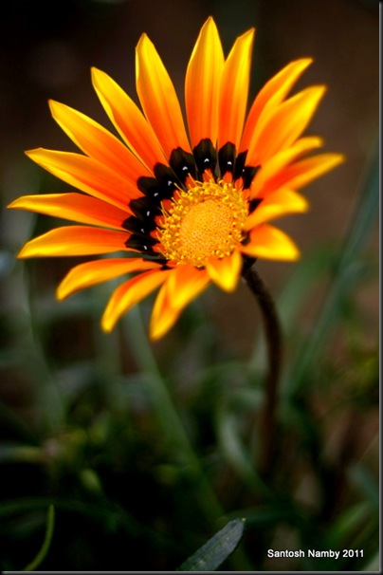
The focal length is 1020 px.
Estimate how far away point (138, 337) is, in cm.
29.3
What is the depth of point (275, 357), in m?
0.227
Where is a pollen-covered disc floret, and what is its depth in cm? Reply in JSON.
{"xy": [203, 223], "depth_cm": 21.9}
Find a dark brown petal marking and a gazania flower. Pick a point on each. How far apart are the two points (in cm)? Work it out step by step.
Dark brown petal marking: at (205, 157), depth: about 21.7 cm
Gazania flower: at (181, 177), depth: about 22.2 cm
Gap in the image plane: about 0.6 cm
Depth gap = 22.2 - 21.7 = 0.5 cm
Total distance = sqrt(gap in the image plane^2 + depth gap^2) = sqrt(0.6^2 + 0.5^2) = 0.8 cm
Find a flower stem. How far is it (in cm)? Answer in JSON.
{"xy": [273, 367], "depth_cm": 22.9}
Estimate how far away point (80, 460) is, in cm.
27.3
